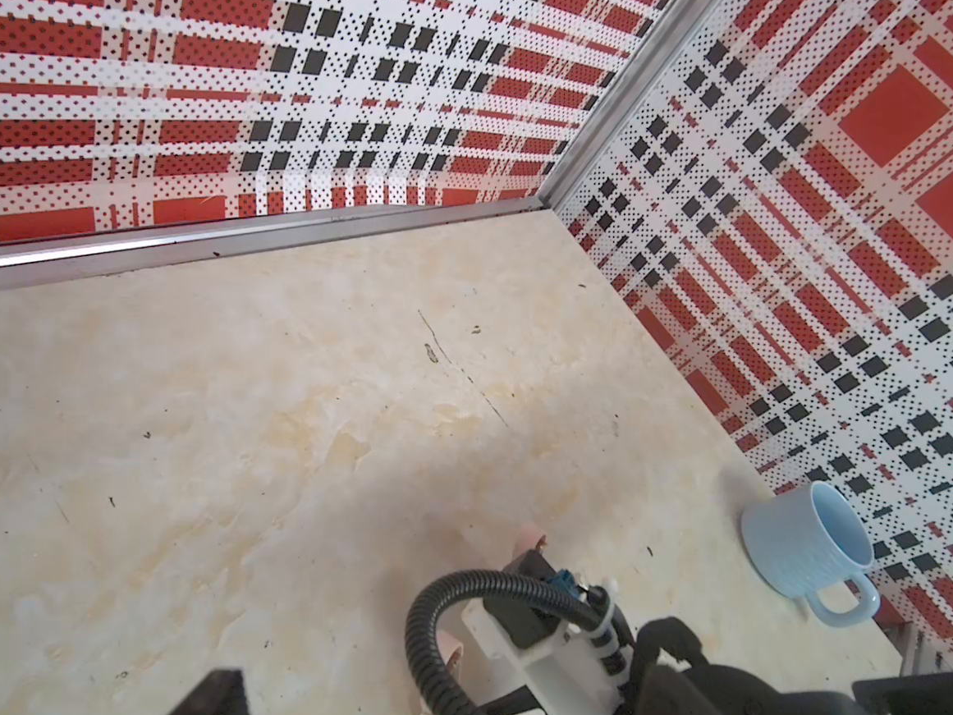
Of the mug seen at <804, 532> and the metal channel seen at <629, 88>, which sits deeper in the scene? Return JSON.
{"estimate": "metal channel"}
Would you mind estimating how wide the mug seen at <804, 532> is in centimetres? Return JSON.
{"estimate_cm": 11.5}
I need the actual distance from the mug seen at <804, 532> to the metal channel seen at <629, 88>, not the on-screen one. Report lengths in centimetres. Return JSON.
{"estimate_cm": 57.4}
